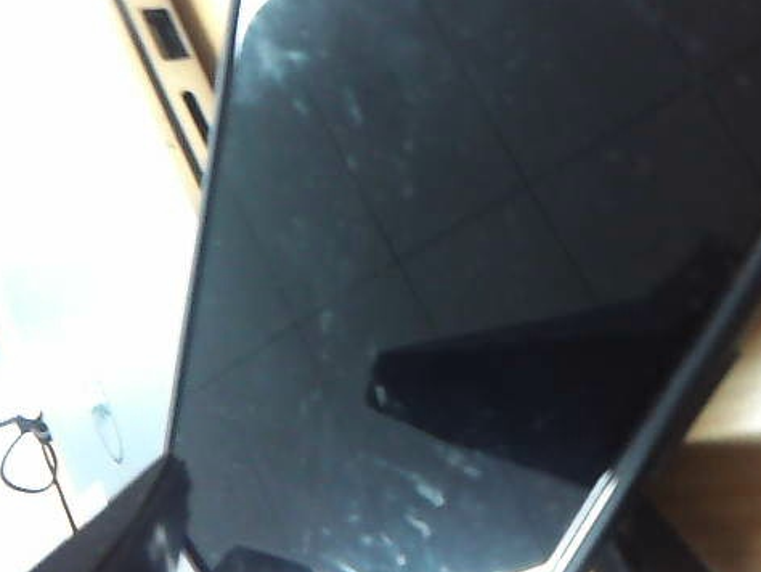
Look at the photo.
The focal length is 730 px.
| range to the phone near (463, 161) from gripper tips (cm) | 4.3 |
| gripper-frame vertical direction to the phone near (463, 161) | up |
